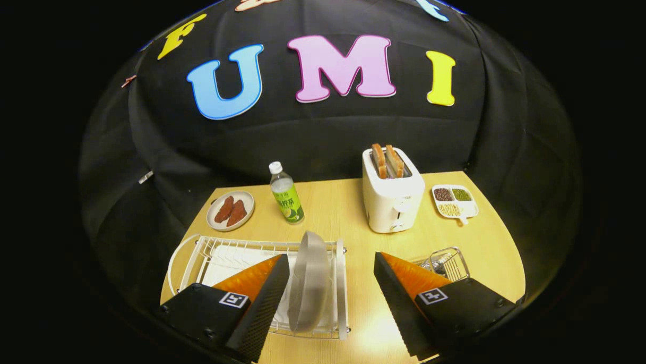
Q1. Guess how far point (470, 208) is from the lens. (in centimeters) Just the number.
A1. 40.0

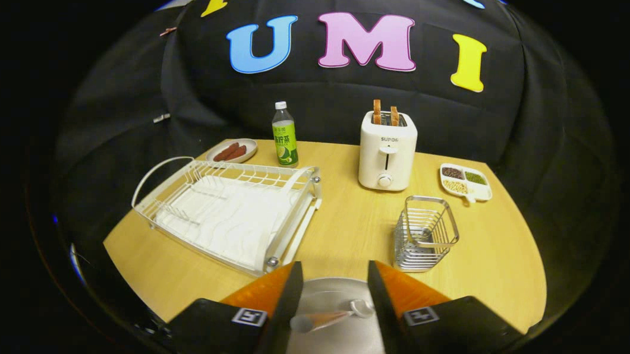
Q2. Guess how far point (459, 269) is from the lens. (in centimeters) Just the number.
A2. 22.9

